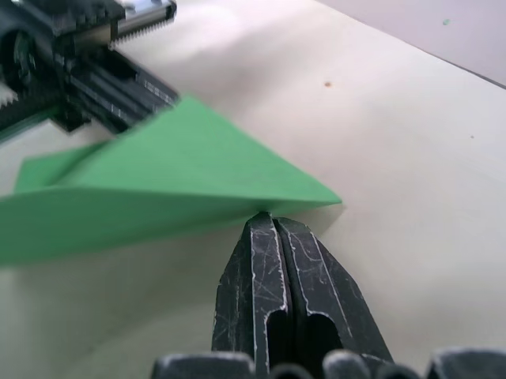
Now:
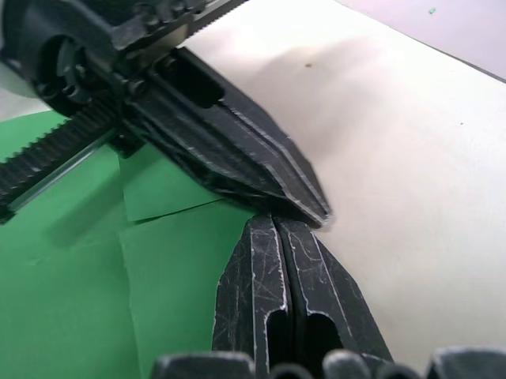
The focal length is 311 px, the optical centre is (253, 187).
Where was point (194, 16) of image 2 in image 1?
moved
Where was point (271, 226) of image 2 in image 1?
on the gripper
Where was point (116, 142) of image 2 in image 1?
moved
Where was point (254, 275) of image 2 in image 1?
on the gripper
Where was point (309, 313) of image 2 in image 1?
on the gripper
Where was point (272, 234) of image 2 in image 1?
on the gripper
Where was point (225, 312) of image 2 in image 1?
on the gripper
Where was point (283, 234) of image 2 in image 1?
on the gripper
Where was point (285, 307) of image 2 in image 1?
on the gripper
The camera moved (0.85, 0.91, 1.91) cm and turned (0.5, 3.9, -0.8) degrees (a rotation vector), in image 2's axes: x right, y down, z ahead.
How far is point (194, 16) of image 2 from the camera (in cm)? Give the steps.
Match in image 1: it moved, so can't triangulate
Depth ≈ 9.1 cm
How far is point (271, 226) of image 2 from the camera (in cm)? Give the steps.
Match in image 1: it moves with the camera, so can't triangulate
Depth ≈ 8.4 cm
